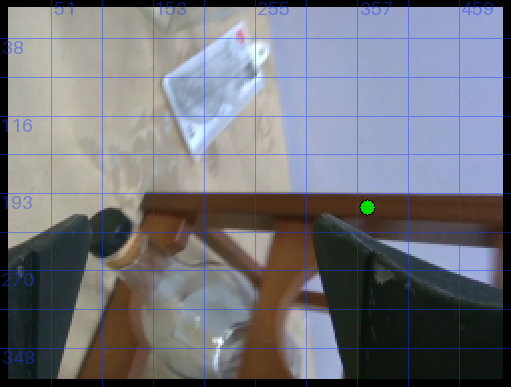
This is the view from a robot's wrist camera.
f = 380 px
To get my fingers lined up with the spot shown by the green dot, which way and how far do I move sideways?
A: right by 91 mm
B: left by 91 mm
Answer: A
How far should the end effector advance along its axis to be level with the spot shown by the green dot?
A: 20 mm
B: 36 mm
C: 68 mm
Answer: B
